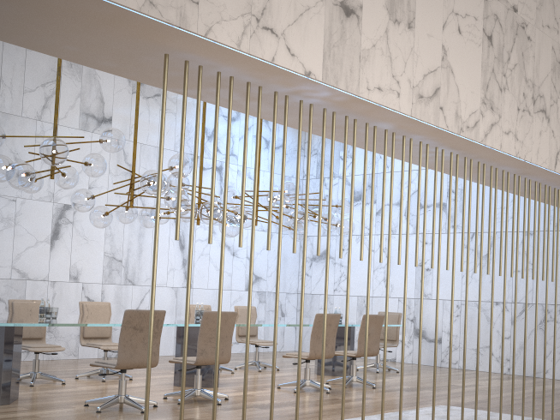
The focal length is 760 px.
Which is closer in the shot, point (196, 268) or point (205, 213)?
point (205, 213)

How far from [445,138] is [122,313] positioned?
847 centimetres

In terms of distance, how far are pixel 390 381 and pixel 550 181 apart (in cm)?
442

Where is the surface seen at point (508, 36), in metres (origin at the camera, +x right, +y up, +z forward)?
(1.96, 1.49, 6.56)

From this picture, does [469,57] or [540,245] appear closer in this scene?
[469,57]

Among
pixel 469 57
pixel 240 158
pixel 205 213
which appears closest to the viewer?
pixel 469 57

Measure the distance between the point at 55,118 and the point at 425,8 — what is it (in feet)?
14.8

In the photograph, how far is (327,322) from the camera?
948 centimetres

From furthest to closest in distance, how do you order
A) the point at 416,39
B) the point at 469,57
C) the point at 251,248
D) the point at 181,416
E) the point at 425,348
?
the point at 425,348, the point at 469,57, the point at 416,39, the point at 251,248, the point at 181,416

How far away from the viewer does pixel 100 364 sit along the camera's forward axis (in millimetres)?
7443

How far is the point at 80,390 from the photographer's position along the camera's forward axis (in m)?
8.70

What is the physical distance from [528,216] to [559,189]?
3.58 feet

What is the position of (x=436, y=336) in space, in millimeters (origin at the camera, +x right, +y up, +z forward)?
(1265, -1021, 6056)

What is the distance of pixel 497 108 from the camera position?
638 cm

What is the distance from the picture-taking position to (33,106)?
12.1 m

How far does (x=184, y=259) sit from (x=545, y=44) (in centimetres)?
860

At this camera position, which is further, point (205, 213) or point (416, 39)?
point (205, 213)

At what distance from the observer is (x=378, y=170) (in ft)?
50.5

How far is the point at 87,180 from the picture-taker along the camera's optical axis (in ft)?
41.8

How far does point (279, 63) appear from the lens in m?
4.39

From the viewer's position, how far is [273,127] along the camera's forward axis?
473 centimetres

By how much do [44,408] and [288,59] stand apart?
15.2 ft

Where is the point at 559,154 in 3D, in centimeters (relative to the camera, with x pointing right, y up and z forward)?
(271, 54, 732)
